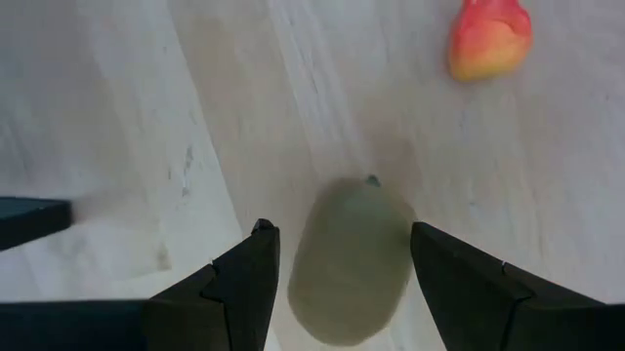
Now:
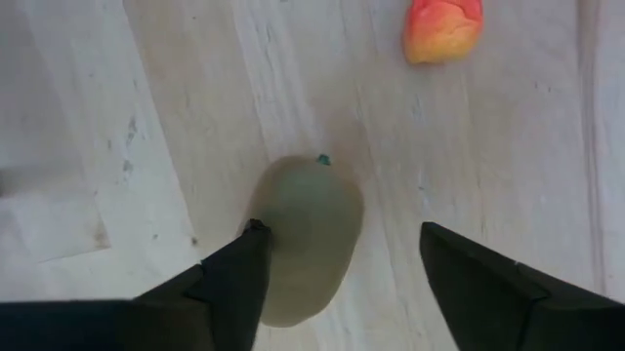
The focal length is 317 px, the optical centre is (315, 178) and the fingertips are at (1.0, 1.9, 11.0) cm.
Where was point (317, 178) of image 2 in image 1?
[367, 199]
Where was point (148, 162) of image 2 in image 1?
[205, 188]
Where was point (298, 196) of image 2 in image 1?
[350, 217]
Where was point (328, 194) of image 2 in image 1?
[379, 214]
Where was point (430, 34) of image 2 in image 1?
[477, 52]
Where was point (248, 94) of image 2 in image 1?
[296, 117]
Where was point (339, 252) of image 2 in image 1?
[392, 271]
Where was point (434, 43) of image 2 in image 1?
[481, 61]
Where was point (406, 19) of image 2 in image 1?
[451, 39]
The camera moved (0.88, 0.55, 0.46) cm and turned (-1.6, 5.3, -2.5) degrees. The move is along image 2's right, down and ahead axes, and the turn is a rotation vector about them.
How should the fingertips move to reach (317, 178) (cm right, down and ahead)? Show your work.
Match in image 1: (367, 199)
Lens distortion: small
Without the rotation = (367, 199) rotated by (1.6, -5.3, 2.5) degrees = (336, 192)
Shift in x = 336 - 317 = 19 px
Pixels from centre = 336 - 315 = 21 px
Depth = (focal length * move right - pixels from centre * move ahead) / shift = (317 * 0.88 - 21 * 0.46) / 19 = (278.96 - 9.66) / 19 = 269.3 / 19 = 14.2 cm
Right of the camera = (x - centre x) * depth / focal length = (317 - 315) * 14.2 / 317 = 0.1 cm
Down from the camera = (y - centre y) * depth / focal length = (178 - 178) * 14.2 / 317 = 0.0 cm
Offset = (right, down, depth) - fingertips = (0.1, 0.0, 14.2) - (1.0, 1.9, 11.0) = (-0.9, -1.9, 3.2) cm
Would closing now pinch that exact spot? no
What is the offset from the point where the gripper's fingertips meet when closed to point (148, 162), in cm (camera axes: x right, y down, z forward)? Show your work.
Match in image 1: (205, 188)
Lens distortion: small
Without the rotation = (205, 188) rotated by (1.6, -5.3, 2.5) degrees = (171, 174)
Shift in x = 171 - 148 = 23 px
Pixels from centre = 171 - 315 = -144 px
Depth = (focal length * move right - pixels from centre * move ahead) / shift = (317 * 0.88 - (-144) * 0.46) / 23 = (278.96 - (-66.24)) / 23 = 345.2 / 23 = 15.0 cm
Right of the camera = (x - centre x) * depth / focal length = (148 - 315) * 15.0 / 317 = -7.9 cm
Down from the camera = (y - centre y) * depth / focal length = (162 - 178) * 15.0 / 317 = -0.8 cm
Offset = (right, down, depth) - fingertips = (-7.9, -0.8, 15.0) - (1.0, 1.9, 11.0) = (-8.9, -2.7, 4.0) cm
Would closing now pinch that exact spot? no
